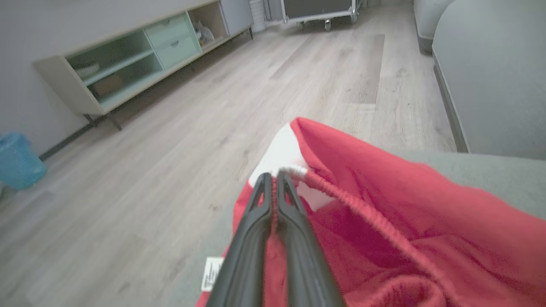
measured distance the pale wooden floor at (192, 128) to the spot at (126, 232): 65 cm
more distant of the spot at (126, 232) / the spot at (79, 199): The spot at (79, 199)
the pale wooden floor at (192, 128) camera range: 121 cm
